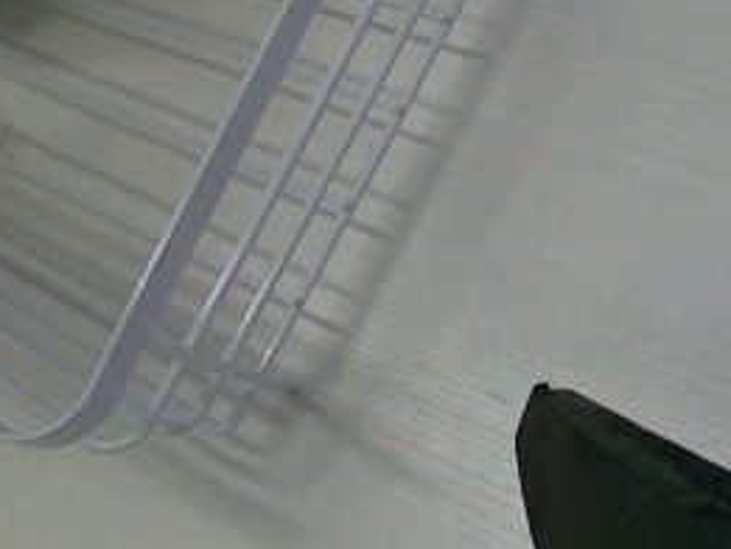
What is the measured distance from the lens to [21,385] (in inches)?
13.97

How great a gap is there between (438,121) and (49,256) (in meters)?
0.138

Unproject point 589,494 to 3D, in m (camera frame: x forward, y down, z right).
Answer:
(0.127, 0.024, 0.024)

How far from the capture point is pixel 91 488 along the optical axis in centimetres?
33.4

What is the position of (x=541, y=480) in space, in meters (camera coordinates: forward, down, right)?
(0.144, 0.026, 0.022)

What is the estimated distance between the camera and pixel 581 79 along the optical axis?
318 mm

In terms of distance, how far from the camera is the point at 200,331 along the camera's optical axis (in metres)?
0.332

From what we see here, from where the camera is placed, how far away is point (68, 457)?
1.116 ft

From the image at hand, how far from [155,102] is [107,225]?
0.045 m

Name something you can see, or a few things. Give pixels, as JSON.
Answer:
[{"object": "rack", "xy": [250, 65]}]

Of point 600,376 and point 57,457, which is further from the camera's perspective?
point 57,457

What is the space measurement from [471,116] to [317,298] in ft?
0.226

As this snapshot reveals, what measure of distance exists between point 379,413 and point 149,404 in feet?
0.241

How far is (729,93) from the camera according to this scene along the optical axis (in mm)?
301

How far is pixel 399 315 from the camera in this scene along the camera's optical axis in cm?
31.7

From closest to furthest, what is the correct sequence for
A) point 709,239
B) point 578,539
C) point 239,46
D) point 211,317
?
point 578,539 < point 709,239 < point 211,317 < point 239,46

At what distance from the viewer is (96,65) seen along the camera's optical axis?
383 millimetres
